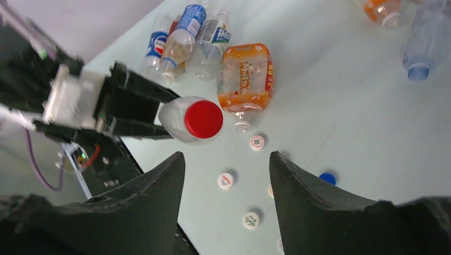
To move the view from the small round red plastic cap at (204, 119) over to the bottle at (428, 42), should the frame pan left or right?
right
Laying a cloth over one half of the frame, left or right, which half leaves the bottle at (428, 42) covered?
right
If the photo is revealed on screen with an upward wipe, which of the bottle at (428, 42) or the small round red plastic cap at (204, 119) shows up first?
the small round red plastic cap
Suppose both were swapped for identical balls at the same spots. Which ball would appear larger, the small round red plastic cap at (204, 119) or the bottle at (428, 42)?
the small round red plastic cap
